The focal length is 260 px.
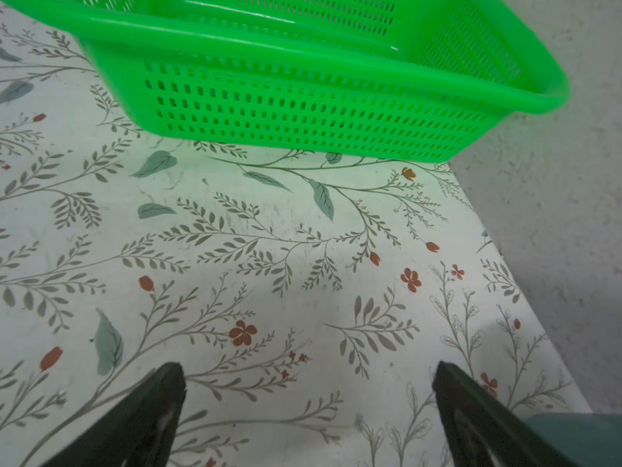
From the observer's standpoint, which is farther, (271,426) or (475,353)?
(475,353)

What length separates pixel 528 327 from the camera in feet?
0.68

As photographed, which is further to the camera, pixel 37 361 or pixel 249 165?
pixel 249 165

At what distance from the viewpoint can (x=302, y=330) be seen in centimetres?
16.6

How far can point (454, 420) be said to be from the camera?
0.09 m

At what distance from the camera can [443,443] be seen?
0.16m

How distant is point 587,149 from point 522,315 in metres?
0.15

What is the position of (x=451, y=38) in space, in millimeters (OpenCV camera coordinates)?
(159, -206, 293)

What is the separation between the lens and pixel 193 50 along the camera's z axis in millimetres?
123

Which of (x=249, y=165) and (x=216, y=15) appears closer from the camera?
(x=249, y=165)

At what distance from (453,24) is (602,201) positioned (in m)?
0.22

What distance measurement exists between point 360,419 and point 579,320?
0.24 metres

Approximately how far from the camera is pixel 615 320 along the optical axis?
222 millimetres

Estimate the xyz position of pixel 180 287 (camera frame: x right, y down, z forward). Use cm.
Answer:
(-7.9, 3.1, 16.0)

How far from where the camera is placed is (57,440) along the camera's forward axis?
11.9 centimetres

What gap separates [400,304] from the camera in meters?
0.19

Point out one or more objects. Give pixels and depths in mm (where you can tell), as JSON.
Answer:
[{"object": "green basket", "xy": [304, 42]}, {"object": "teal bowl", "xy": [604, 439], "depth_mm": 125}]

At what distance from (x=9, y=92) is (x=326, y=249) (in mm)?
261
